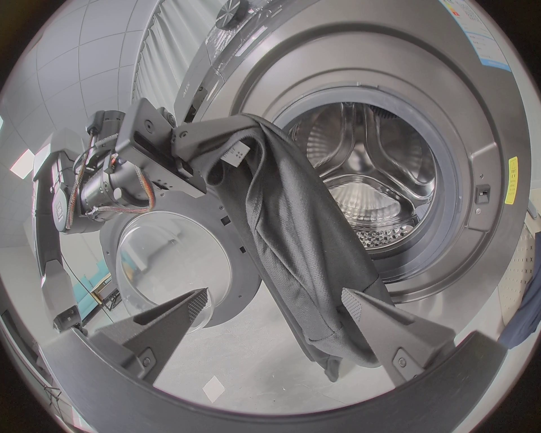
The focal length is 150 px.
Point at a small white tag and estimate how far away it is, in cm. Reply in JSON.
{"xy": [235, 153], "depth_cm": 10.7}
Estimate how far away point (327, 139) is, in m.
0.41
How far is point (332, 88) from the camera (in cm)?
12.0
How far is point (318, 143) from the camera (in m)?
0.43
